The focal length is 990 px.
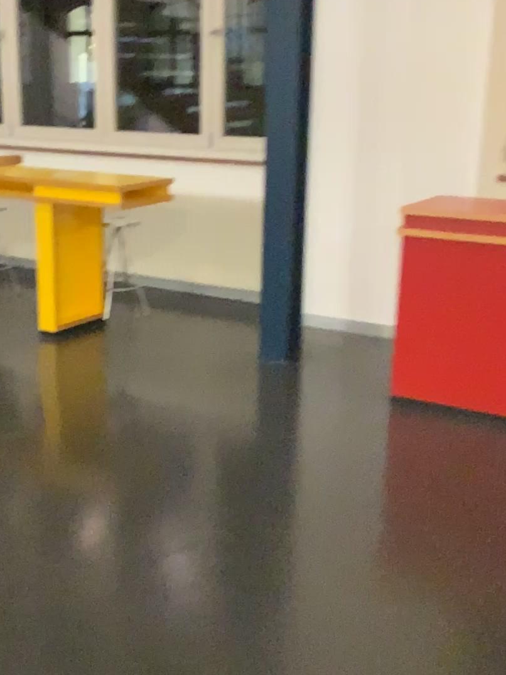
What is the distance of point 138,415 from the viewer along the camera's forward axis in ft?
13.8

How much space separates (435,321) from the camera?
442 centimetres

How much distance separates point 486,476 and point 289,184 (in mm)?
1897

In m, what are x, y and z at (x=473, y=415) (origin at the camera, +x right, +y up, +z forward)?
(0.94, -0.34, 4.36)

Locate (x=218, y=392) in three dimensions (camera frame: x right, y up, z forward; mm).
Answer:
(-158, -249, 4528)

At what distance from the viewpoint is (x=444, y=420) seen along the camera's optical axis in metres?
4.33

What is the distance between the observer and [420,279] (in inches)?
174

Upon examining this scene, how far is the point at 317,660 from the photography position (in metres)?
2.54

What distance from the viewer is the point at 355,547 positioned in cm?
314

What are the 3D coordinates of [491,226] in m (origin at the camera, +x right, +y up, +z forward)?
(0.99, 0.46, 4.22)

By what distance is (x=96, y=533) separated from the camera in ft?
10.4

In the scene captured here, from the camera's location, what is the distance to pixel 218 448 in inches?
153

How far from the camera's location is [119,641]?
8.45 ft
